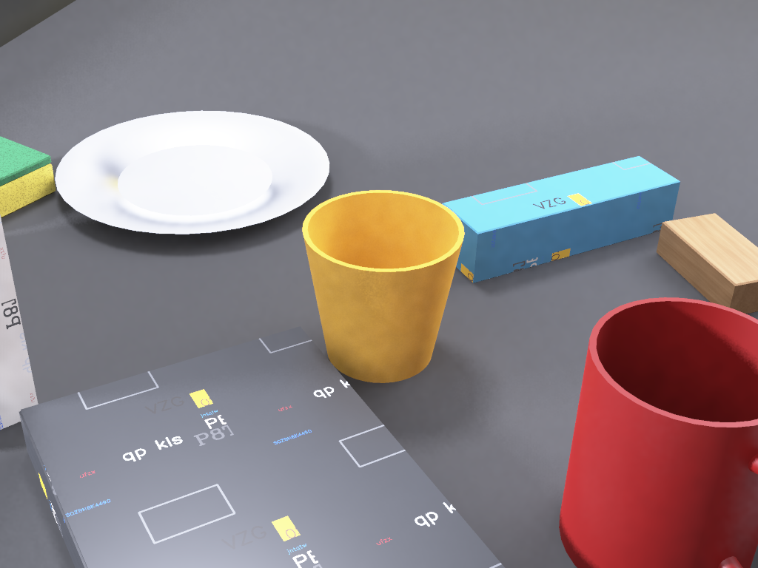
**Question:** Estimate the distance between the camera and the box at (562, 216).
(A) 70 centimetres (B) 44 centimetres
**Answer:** A

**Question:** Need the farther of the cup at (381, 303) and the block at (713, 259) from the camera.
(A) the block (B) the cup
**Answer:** A

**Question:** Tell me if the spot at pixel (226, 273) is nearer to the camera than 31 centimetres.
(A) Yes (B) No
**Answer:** B

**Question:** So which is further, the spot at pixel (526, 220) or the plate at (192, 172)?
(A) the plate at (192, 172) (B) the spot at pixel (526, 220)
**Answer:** A

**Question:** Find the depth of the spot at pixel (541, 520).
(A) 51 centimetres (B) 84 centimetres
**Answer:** A

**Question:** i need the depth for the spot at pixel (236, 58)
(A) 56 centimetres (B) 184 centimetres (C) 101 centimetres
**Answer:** C

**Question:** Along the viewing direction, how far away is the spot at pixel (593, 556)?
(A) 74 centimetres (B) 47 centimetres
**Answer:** B

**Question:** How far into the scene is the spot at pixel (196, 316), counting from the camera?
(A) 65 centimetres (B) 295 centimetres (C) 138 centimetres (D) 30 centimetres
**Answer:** A

